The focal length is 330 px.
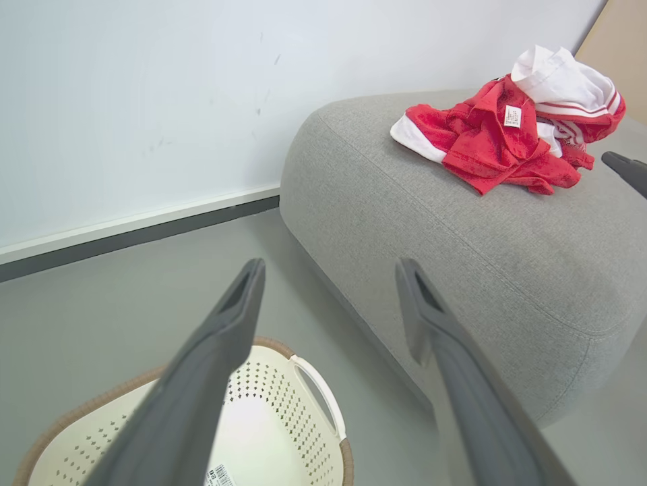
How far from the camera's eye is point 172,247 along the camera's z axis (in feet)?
2.20

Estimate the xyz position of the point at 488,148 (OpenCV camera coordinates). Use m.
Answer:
(0.205, -0.117, 0.397)

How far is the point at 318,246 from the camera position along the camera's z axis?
55.3 cm

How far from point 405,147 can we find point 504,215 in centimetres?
16.1

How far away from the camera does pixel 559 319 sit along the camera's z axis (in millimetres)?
326

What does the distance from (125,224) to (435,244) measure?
544 mm

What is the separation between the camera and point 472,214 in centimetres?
39.0

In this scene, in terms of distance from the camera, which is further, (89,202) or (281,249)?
(281,249)

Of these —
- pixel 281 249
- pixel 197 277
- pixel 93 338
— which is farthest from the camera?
pixel 281 249

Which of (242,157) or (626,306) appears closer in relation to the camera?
(626,306)

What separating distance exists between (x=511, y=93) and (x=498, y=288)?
27.6 centimetres

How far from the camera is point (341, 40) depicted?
2.071 feet

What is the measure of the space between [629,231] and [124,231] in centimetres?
80.5

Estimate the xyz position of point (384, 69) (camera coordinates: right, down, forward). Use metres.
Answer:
(0.140, -0.392, 0.739)

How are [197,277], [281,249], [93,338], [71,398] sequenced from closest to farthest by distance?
[71,398] < [93,338] < [197,277] < [281,249]

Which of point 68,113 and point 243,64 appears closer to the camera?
point 68,113

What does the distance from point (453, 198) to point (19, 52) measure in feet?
1.85

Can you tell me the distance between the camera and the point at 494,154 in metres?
0.40

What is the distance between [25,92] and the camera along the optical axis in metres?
0.41

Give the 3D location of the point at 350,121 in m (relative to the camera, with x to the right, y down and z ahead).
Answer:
(0.043, -0.188, 0.507)

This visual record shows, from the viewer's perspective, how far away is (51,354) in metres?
0.48

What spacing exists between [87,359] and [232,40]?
54.8 cm

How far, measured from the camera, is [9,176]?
458 millimetres
